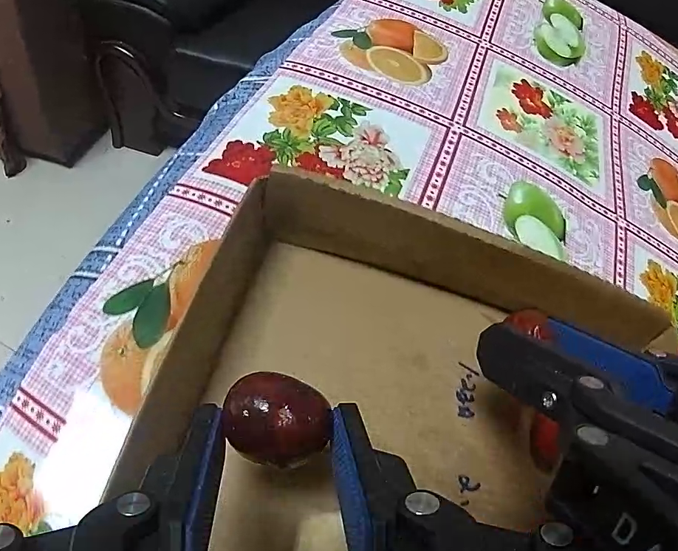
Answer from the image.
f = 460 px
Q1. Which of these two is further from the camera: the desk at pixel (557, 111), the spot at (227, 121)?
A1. The desk at pixel (557, 111)

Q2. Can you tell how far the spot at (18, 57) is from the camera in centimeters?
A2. 83.6 cm

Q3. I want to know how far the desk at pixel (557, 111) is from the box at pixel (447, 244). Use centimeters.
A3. 20.6 cm

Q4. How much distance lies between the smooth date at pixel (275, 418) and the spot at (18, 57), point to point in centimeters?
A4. 121.4 cm

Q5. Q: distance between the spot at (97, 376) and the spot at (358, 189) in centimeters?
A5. 12.2 cm

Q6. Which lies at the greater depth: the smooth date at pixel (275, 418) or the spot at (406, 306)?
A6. The spot at (406, 306)

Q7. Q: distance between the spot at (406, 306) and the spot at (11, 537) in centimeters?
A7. 16.2 cm

